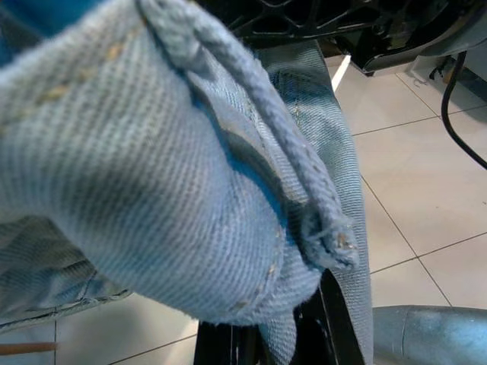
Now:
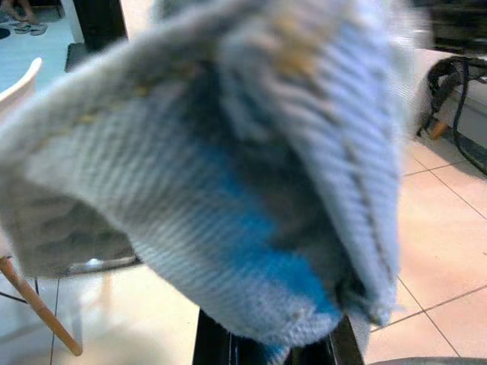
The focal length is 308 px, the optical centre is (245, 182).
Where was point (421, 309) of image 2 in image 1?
[415, 255]
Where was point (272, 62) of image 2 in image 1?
out of view
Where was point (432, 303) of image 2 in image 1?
[426, 250]
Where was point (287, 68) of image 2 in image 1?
out of view
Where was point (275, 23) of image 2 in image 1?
out of view
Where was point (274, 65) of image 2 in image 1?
out of view
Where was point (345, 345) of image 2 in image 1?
on the gripper
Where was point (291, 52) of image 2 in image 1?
out of view
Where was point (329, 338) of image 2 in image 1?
on the gripper
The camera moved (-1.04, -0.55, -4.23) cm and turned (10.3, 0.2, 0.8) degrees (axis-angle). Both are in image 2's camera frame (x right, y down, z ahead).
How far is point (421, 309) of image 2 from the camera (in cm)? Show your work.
Same point in image 1: (415, 255)
Lens distortion: small
Without the rotation = (415, 255) rotated by (-10.3, -0.2, -0.8) degrees = (425, 314)
Disparity in y = 314 - 309 = 5 px, too small to triangulate
Depth ~ 95.4 cm
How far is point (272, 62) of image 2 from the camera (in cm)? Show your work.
Same point in image 1: out of view, so can't triangulate
Depth ~ 4.7 cm
